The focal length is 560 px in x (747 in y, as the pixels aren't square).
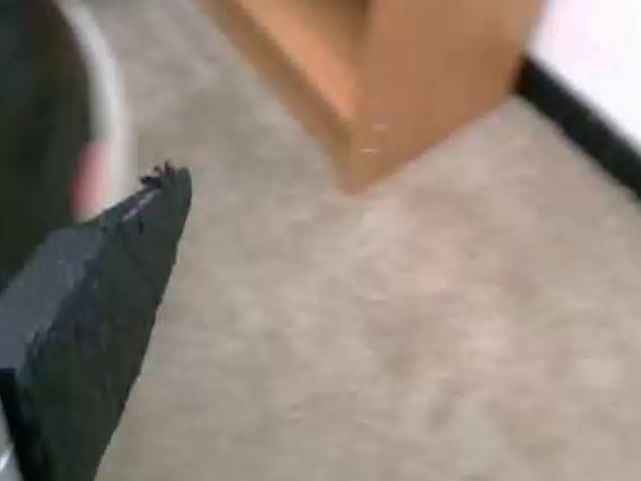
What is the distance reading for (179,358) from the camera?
470 mm

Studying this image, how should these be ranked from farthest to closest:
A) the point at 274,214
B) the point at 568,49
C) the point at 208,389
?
the point at 568,49 → the point at 274,214 → the point at 208,389

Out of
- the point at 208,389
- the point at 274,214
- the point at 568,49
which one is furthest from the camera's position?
the point at 568,49

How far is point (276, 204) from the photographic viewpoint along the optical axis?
1.903 ft

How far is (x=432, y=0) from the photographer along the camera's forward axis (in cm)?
49.5

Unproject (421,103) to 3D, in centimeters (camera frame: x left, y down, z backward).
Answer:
(-10.9, -11.1, -58.3)

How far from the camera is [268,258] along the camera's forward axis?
0.539 meters

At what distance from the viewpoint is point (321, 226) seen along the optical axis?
570 mm

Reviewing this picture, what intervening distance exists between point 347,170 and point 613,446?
0.320 metres

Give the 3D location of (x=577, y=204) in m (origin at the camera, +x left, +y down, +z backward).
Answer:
(-0.310, -0.032, -0.641)

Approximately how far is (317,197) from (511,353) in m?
0.229

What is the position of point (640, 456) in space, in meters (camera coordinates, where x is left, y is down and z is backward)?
(-0.280, 0.142, -0.468)

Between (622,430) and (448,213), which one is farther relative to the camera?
(448,213)

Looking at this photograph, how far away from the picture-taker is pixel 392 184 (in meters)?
0.616

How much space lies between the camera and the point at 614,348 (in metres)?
0.529

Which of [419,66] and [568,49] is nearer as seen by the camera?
[419,66]

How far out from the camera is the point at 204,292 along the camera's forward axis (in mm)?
509

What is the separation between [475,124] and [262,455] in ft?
1.399

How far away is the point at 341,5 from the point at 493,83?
203 mm

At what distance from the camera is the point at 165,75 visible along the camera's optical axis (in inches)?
26.33

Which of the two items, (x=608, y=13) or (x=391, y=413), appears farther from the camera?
(x=608, y=13)

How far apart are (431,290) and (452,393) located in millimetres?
88

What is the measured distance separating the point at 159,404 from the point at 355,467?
0.156m
